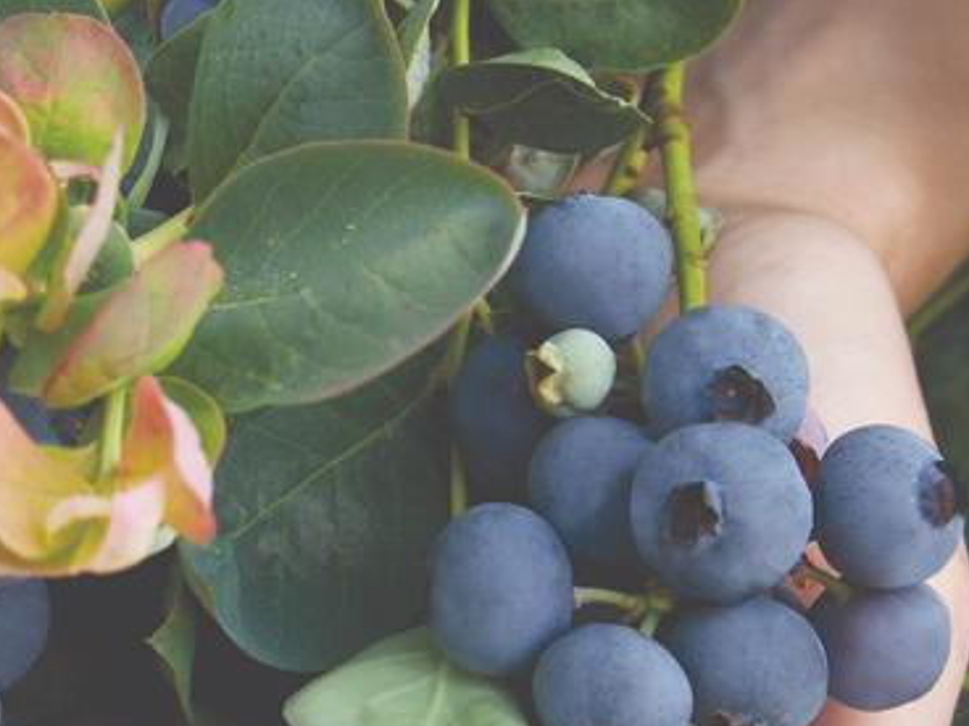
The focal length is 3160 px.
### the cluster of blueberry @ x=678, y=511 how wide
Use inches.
~2.1 in

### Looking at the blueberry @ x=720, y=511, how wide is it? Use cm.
~1.8 cm

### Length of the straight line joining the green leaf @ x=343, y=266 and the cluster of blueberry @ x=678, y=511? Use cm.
~4.1 cm

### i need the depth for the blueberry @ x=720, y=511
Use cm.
~30.9 cm

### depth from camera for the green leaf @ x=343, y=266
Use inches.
~12.0 in

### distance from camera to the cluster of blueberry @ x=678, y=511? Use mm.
~311 mm

